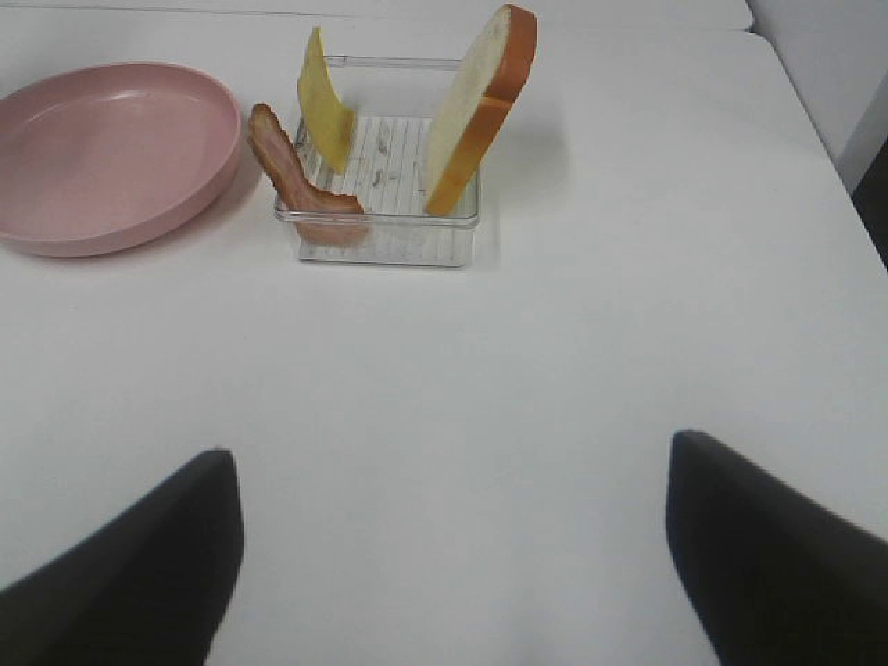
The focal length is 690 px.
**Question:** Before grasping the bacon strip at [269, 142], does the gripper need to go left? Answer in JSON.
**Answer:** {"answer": true}

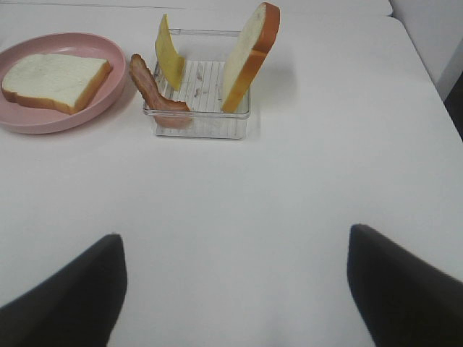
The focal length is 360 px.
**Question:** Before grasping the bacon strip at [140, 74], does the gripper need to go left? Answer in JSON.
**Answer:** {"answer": true}

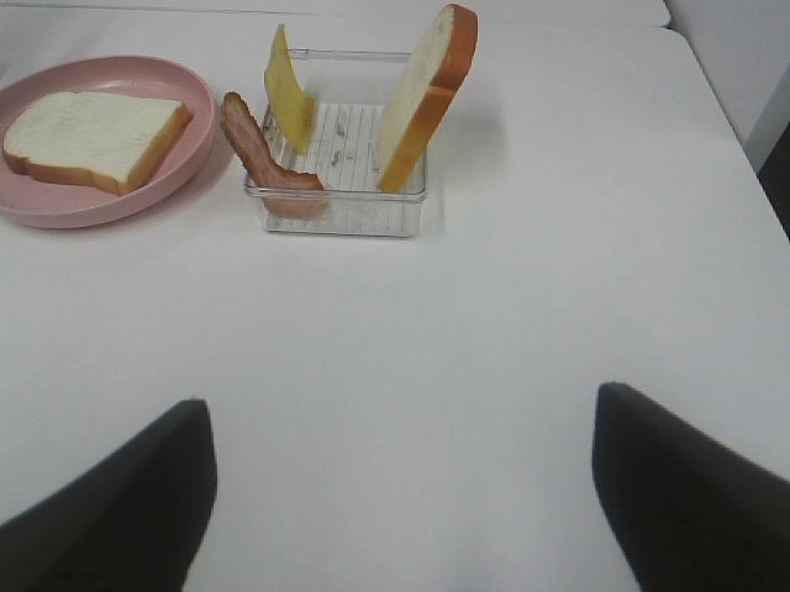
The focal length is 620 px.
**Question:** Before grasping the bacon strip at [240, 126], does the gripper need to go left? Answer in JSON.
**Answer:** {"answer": true}

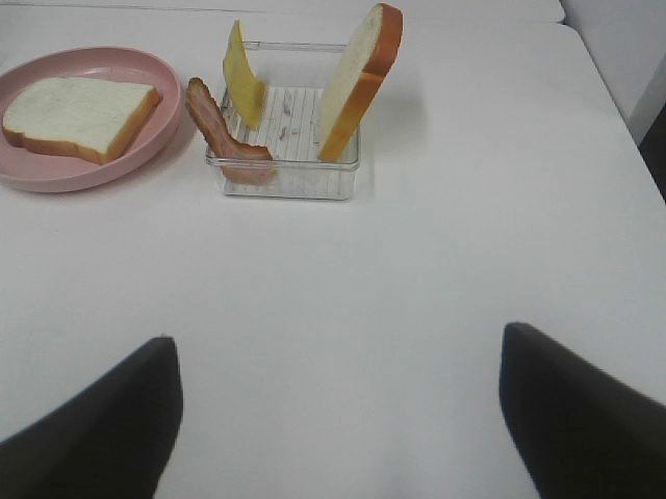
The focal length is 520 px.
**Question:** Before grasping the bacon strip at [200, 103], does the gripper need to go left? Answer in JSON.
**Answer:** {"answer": true}

